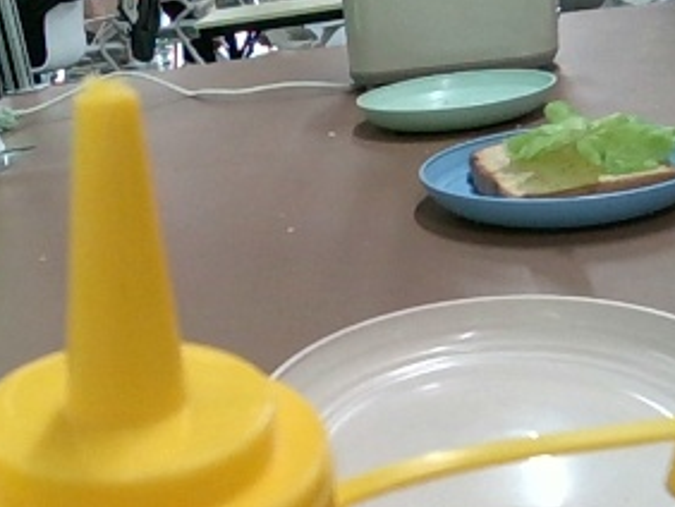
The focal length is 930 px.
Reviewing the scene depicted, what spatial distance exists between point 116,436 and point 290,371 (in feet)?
1.064

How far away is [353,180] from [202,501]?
0.719m

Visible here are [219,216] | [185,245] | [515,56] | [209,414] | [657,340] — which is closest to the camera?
[209,414]

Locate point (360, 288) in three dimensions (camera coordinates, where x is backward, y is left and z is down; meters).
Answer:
(-0.562, -0.012, 0.022)

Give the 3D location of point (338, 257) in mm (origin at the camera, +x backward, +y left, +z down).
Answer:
(-617, 0, 3)

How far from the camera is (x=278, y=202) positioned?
76.2 centimetres

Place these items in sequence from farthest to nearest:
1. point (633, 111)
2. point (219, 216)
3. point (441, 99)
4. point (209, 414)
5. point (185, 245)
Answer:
point (441, 99)
point (633, 111)
point (219, 216)
point (185, 245)
point (209, 414)

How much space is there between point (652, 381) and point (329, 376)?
0.446ft

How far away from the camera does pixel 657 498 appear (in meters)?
0.324

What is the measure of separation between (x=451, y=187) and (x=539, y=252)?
0.130 m

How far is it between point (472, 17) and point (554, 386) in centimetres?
77.9

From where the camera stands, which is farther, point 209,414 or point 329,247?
point 329,247

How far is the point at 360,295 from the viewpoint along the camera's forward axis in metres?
0.549

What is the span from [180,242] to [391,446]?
0.353 meters

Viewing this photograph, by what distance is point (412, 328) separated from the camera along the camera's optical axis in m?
0.446

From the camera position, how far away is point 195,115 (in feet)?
3.895

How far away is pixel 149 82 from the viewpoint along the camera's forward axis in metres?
1.516

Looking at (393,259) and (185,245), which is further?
(185,245)

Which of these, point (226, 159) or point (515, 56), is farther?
point (515, 56)

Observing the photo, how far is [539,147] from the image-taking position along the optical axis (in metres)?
0.633

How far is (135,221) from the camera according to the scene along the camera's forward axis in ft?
0.262

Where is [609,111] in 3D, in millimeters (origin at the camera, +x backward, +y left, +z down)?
(-916, -251, -130)

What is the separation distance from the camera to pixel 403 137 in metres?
0.923
